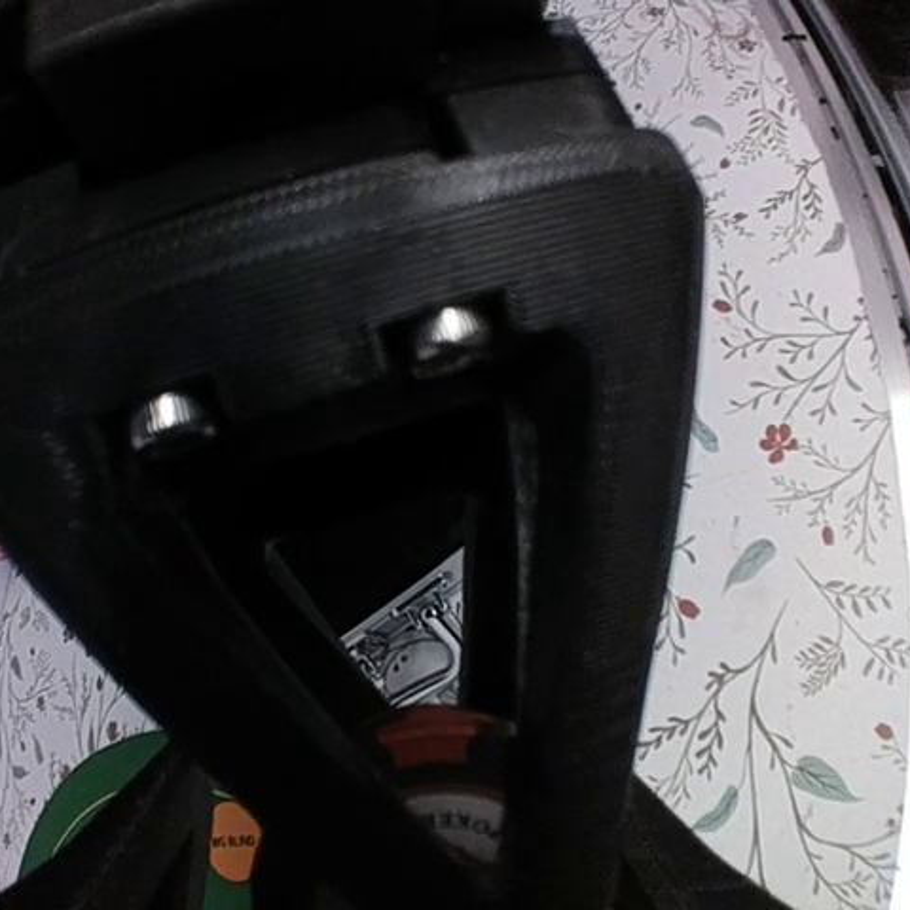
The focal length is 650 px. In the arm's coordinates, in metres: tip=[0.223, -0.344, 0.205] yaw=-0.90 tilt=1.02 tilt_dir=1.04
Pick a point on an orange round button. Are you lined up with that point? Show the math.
Orange round button: pixel (237, 833)
Where the gripper would land if lowered vertically: (617, 747)
Offset right in the image ≈ -0.214 m
Offset up in the image ≈ -0.047 m
Image right, in the arm's axes = (cos(yaw), sin(yaw)) = (cos(-0.90), sin(-0.90)) = (0.622, -0.783)
Image up, in the arm's axes = (-sin(yaw), cos(yaw)) = (0.783, 0.622)
Move = offset right × image right + offset up × image up = -0.214 × (0.622, -0.783) + (-0.047) × (0.783, 0.622) = (-0.170, 0.138) m
New position = tip + move = (0.223, -0.344) + (-0.170, 0.138) = (0.053, -0.206) m
Length of the move = √((-0.170)² + 0.138²) = 0.219 m
Lined up (within 0.02 m)? 0.219 ≥ 0.02, so no
